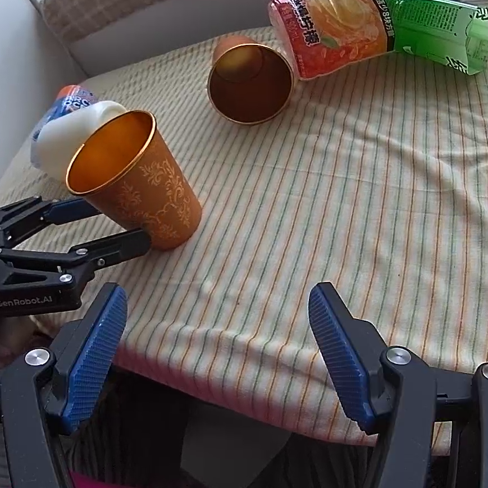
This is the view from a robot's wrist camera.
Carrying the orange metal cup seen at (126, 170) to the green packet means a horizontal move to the right in the frame.
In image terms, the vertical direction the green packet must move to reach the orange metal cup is down.
